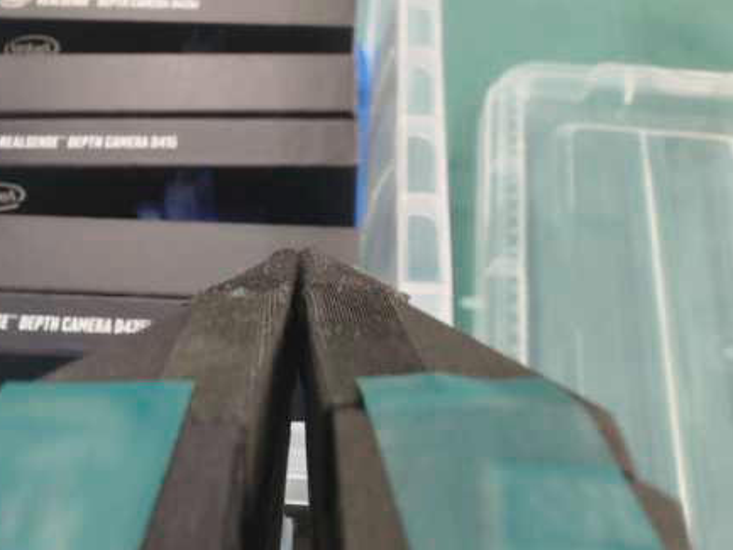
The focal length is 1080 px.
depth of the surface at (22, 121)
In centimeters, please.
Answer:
Around 35.8 centimeters.
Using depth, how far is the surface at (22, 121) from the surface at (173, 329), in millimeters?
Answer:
Around 275 millimeters.
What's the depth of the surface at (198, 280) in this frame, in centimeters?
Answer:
Around 31.9 centimeters.
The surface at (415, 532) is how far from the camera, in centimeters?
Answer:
Around 7.3 centimeters.
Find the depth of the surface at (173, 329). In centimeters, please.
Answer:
Around 10.8 centimeters.
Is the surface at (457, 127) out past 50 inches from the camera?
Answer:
No.
